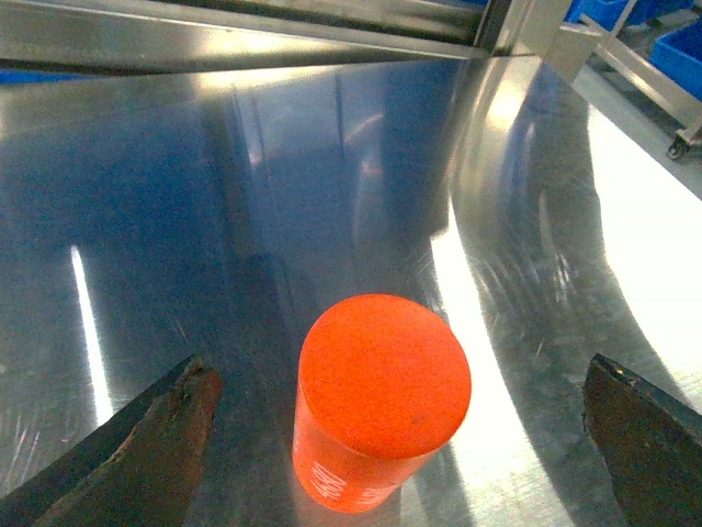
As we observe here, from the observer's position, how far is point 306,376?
113mm

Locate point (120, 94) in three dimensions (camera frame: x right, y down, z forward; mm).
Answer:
(-172, -129, 317)

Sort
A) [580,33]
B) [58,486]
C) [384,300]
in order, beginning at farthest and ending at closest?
[580,33]
[384,300]
[58,486]

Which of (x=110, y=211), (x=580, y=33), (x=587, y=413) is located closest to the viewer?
(x=587, y=413)

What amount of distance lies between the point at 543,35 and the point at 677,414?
0.469m

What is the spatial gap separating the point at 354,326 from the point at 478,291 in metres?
0.148

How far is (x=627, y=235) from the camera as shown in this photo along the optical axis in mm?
304

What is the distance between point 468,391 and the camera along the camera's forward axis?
0.111 meters

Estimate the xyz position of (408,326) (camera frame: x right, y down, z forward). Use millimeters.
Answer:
(14, 15, 123)

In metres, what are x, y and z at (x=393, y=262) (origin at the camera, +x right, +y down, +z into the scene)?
(0.020, -0.006, 0.260)

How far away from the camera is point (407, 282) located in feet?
0.823

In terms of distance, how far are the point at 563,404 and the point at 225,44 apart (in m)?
0.353

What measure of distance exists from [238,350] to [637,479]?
169mm

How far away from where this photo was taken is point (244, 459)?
18.0 cm

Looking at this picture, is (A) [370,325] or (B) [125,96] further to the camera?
(B) [125,96]

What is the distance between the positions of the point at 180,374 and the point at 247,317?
5.38 inches

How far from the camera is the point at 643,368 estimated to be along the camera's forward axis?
236mm

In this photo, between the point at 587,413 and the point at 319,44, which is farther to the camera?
the point at 319,44

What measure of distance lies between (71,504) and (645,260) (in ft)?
1.074

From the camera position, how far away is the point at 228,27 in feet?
1.139

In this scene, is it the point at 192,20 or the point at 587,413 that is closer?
the point at 587,413

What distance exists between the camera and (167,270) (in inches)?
9.27

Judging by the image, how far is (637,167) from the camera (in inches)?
14.07
